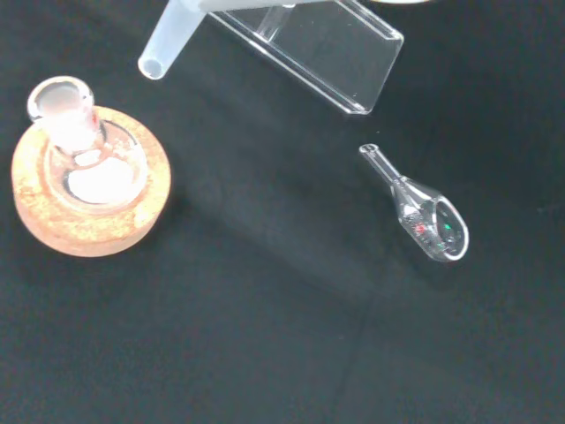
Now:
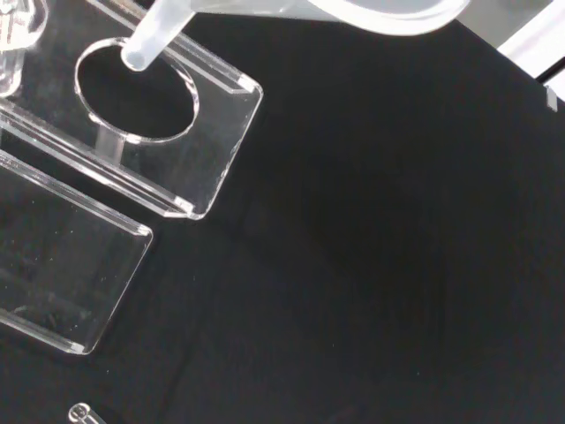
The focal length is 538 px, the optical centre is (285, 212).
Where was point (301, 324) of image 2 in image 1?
[516, 132]
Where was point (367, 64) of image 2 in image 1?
out of view
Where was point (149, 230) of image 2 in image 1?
[399, 35]
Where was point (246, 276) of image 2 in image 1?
[472, 86]
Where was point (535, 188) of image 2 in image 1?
out of view
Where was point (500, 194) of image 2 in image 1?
out of view
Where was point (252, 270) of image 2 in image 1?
[476, 83]
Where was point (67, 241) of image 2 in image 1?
[344, 31]
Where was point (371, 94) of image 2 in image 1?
out of view
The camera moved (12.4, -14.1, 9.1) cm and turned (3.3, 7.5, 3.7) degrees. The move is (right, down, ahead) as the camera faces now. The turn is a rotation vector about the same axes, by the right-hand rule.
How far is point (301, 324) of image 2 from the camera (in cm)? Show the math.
In image 1: (516, 132)
Lens distortion: small
With the camera's turn undone = (516, 132) rotated by (-3.3, -7.5, -3.7) degrees = (431, 155)
Disparity in y = 155 - 324 = -169 px
Pixels from centre = 155 - 212 = -57 px
Depth = (focal length * move down - pixels from centre * move ahead) / disparity = (538 * (-14.1) - (-57) * 9.1) / (-169) = (-7585.8 - (-518.7)) / (-169) = -7067.1 / (-169) = 41.8 cm
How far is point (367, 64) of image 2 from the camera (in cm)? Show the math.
In image 1: out of view, so can't triangulate
Depth by eye: about 60.9 cm
